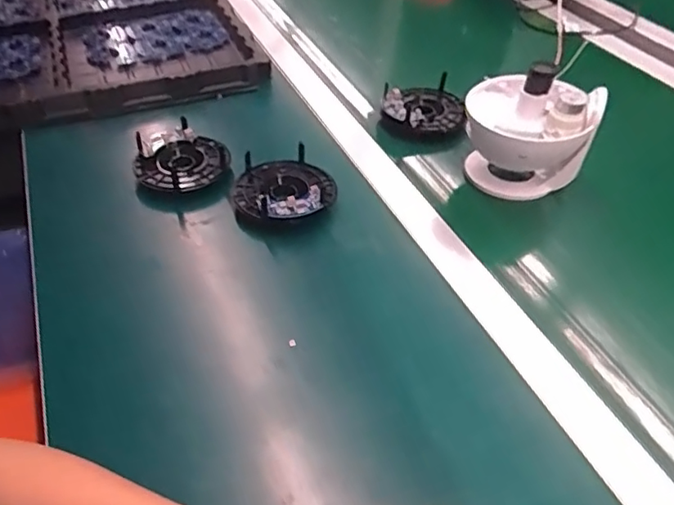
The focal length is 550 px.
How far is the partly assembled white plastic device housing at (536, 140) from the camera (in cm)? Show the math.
Opposite edges: (464, 108), (606, 108)
Actual size: about 14.2 cm
Size in the image = 606 - 464 = 142 px
Distance = focal length * actual size / size in the image = 550 * 14.2 / 142 = 55.0 cm
